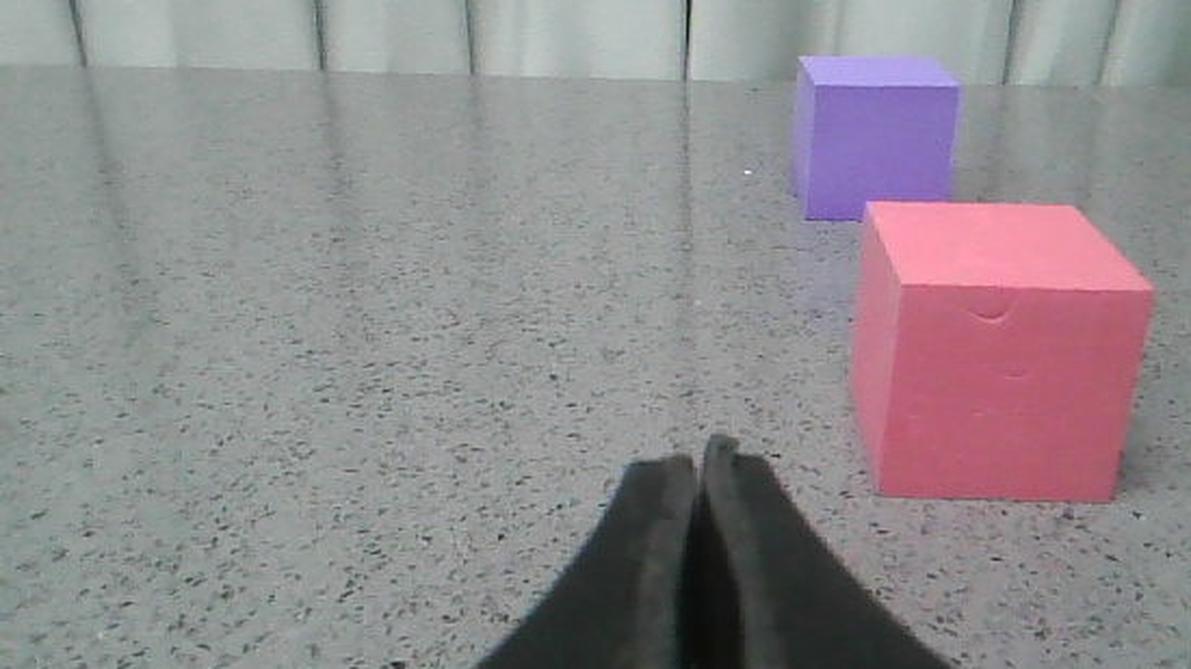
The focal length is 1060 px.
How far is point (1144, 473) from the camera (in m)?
0.285
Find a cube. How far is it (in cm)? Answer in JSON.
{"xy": [1003, 317], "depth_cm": 25.1}
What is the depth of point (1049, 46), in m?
0.704
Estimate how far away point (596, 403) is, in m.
0.312
